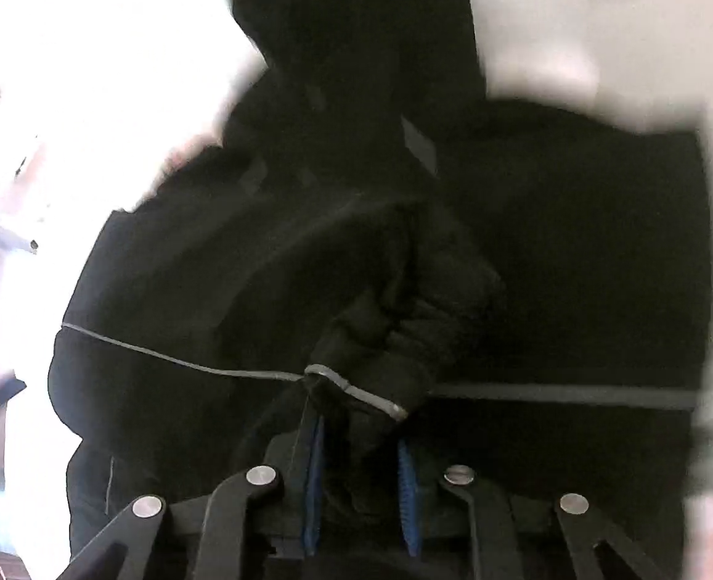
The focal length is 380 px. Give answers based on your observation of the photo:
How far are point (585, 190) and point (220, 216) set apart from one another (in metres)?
0.20

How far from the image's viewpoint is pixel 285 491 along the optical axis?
0.07 metres

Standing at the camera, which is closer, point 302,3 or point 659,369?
point 659,369

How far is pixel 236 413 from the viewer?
0.548 feet

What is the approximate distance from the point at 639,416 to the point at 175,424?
0.709ft

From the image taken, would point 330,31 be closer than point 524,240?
No

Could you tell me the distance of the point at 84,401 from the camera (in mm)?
197

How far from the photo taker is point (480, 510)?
6.1 cm

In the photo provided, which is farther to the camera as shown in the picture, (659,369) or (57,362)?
(57,362)

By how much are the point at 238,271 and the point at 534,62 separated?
0.774ft

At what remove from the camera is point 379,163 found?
0.19 m

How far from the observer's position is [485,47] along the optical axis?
229 mm

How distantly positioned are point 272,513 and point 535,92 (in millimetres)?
255

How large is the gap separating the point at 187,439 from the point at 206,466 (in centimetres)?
1.9

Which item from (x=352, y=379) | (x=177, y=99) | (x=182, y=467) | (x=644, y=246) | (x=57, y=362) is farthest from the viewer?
(x=177, y=99)

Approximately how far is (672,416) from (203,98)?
1.615ft

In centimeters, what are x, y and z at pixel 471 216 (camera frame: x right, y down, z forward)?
(5.1, -3.3, 16.1)

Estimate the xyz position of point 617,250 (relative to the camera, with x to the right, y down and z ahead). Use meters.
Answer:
(0.106, -0.017, 0.126)

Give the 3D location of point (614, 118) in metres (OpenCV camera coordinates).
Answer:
(0.155, -0.106, 0.172)

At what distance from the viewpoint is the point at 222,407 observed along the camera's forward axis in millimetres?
171

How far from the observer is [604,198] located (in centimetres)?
13.5

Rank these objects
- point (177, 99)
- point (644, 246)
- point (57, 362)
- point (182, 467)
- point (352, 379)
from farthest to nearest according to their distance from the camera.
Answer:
1. point (177, 99)
2. point (57, 362)
3. point (182, 467)
4. point (644, 246)
5. point (352, 379)

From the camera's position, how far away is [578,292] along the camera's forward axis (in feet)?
0.42
